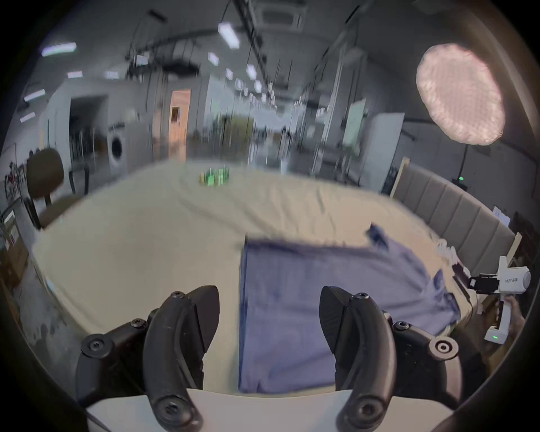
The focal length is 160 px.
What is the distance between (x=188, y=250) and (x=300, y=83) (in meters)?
8.437

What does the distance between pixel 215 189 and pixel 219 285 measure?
0.483m

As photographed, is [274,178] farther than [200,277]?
Yes

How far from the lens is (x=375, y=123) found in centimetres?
279.5

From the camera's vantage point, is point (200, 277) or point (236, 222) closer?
point (200, 277)

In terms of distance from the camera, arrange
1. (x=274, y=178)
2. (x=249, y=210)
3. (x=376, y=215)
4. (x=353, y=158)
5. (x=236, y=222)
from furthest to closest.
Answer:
(x=353, y=158) → (x=274, y=178) → (x=376, y=215) → (x=249, y=210) → (x=236, y=222)

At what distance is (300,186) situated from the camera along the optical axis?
0.905 meters

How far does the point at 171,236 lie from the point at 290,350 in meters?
0.385

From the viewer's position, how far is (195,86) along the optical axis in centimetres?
494.9

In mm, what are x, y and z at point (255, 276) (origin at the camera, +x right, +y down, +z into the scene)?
(-31, 127, 322)

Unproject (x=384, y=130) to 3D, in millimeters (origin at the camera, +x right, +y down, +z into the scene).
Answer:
(2369, -1785, 2435)

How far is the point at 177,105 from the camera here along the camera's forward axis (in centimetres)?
522.9

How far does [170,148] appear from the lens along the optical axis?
4.262 m

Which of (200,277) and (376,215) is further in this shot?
(376,215)

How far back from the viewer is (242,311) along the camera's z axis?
25.1 centimetres

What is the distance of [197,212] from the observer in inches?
19.55

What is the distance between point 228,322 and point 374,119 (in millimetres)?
4428

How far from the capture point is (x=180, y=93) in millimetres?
4969

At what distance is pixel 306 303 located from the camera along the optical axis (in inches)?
11.10

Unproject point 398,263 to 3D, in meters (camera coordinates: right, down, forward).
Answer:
(0.454, 0.164, 0.431)

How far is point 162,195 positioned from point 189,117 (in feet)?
24.079

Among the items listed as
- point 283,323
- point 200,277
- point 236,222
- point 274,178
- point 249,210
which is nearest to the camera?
point 283,323

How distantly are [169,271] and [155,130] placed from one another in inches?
321.39
